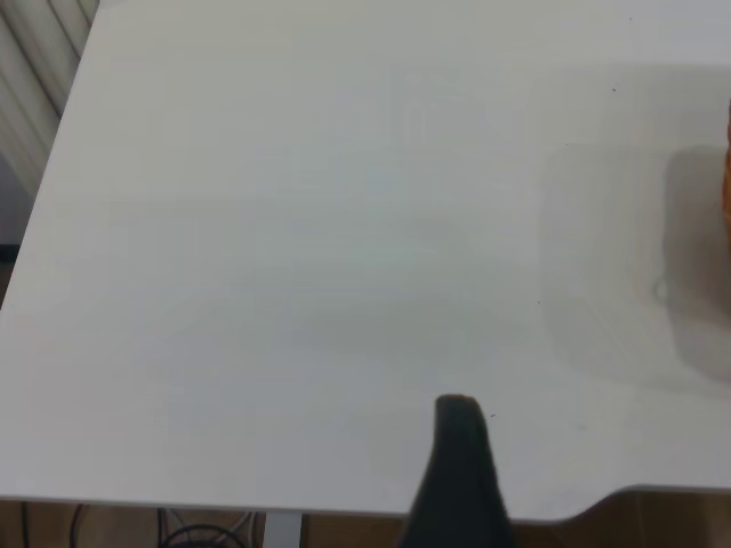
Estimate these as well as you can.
How far is the point at column 251, row 203 from where the picture was taken (centimeters)? No need to be exact. 56
If you measured straight from the white upright leg seen at column 280, row 531 to the point at column 135, row 321 with a ruler, what would you get (centimeters)? No need to be exact. 63
